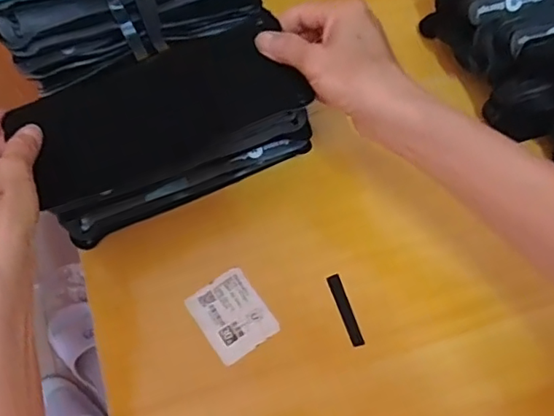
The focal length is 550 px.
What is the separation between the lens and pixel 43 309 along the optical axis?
86.1 cm

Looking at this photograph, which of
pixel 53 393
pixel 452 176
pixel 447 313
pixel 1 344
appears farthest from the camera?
pixel 53 393

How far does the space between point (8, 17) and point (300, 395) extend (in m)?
0.408

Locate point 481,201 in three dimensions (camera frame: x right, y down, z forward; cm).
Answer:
(11.9, -0.4, 33.1)

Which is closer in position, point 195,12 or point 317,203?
point 195,12

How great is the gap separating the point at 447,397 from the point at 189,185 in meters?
0.291

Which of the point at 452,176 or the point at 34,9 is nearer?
the point at 452,176

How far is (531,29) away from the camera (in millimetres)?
437

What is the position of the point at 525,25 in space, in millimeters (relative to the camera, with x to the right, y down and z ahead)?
(189, -139, 435)

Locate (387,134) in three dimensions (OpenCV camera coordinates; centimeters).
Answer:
(6.6, -4.4, 33.8)

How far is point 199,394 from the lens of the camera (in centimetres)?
51.7

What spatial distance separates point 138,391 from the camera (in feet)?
1.634

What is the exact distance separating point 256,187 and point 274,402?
0.674ft

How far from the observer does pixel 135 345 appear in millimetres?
507

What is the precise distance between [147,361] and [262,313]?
15.7cm

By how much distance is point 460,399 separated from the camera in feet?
1.605

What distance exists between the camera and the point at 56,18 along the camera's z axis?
41.2 centimetres

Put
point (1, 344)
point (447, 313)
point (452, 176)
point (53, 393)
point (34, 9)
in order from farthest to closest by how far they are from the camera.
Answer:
1. point (53, 393)
2. point (447, 313)
3. point (34, 9)
4. point (452, 176)
5. point (1, 344)

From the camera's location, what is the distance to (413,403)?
50.6cm

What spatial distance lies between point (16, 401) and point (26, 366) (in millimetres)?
18

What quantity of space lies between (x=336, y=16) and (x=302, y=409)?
0.354 meters

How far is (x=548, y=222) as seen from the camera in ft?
1.022
